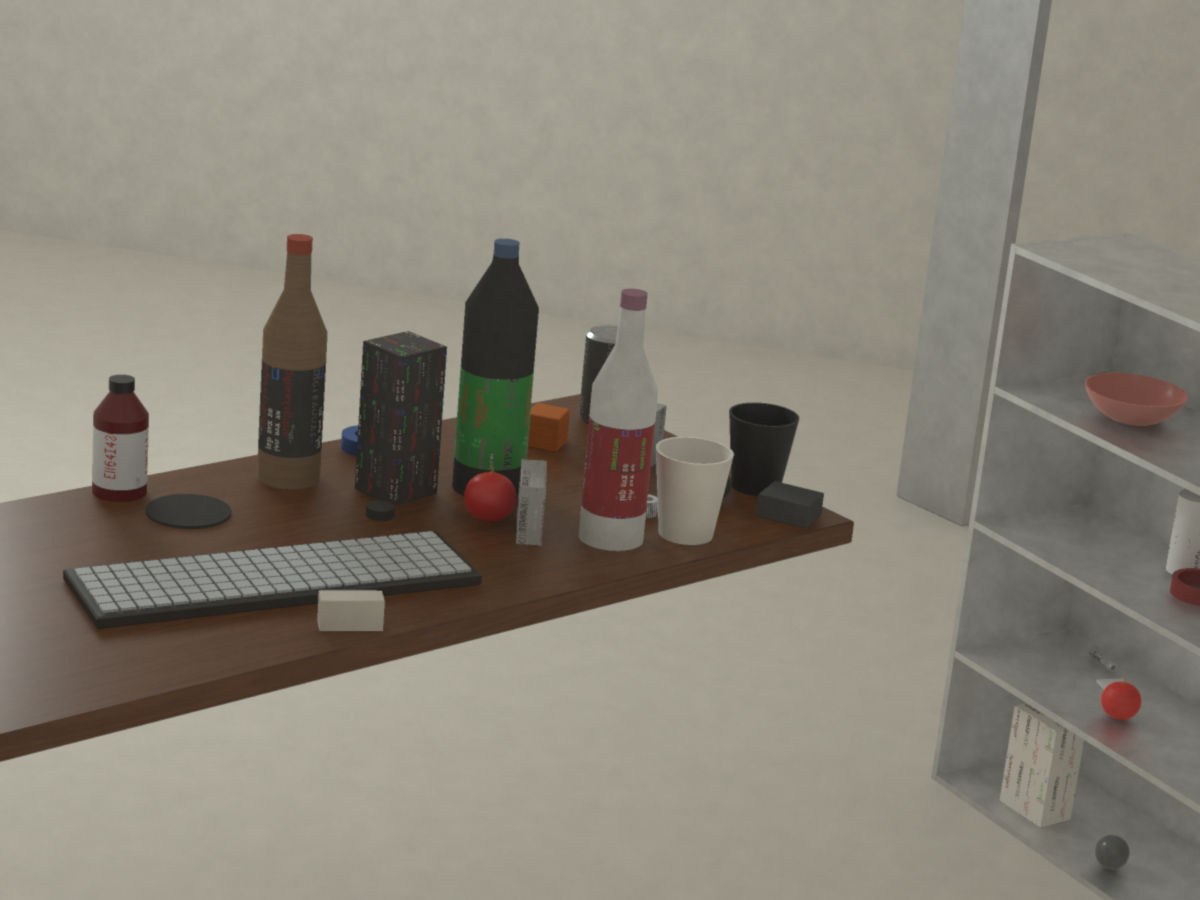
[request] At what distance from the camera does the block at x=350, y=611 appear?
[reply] About 2.62m
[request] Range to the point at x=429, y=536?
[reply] About 2.85m
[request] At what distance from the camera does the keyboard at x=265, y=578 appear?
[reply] About 2.70m
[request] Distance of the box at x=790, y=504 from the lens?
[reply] About 3.02m
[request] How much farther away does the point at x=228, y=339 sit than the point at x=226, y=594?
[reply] About 3.33m
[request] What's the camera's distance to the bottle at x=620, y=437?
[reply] About 2.85m
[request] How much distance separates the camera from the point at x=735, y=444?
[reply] About 3.09m
